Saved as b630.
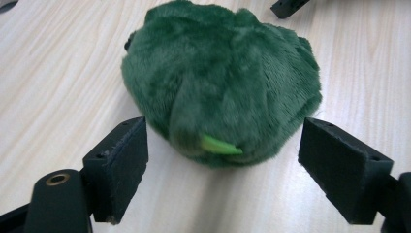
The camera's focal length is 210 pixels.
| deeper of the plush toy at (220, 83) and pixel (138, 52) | pixel (138, 52) |
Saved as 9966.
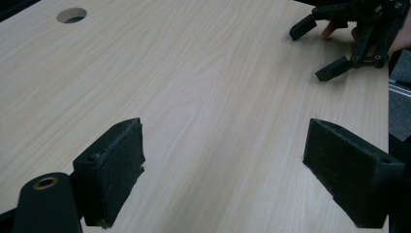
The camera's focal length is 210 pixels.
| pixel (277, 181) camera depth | 22.2 cm |
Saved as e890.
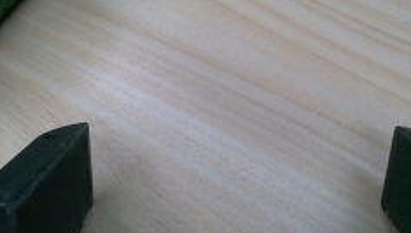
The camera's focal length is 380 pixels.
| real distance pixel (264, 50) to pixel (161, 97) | 3.9 cm |
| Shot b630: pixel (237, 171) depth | 17.6 cm |
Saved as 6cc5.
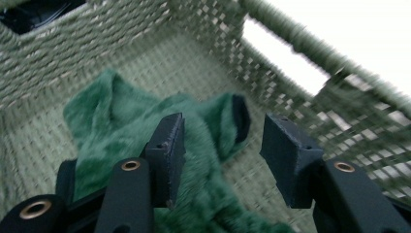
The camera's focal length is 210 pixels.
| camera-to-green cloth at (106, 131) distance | 21.2 cm |
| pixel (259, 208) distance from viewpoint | 19.0 cm |
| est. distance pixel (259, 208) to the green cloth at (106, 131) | 16.4 cm |
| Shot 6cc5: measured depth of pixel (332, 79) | 12.9 cm |
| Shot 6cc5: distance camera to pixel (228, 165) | 20.9 cm |
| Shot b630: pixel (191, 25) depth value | 13.8 cm |
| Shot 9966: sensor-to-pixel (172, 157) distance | 23.1 cm |
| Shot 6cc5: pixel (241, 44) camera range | 19.3 cm |
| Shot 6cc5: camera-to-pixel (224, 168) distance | 20.8 cm |
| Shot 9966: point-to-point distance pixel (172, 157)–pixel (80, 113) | 13.1 cm |
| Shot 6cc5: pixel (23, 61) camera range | 23.4 cm |
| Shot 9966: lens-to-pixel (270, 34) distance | 35.9 cm |
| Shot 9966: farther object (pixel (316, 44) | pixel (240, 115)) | pixel (316, 44) |
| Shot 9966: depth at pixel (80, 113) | 25.9 cm |
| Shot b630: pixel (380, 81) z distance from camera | 20.6 cm |
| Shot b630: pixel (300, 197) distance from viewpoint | 16.7 cm |
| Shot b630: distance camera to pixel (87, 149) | 18.8 cm |
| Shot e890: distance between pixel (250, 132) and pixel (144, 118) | 3.2 cm |
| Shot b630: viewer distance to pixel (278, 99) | 12.5 cm |
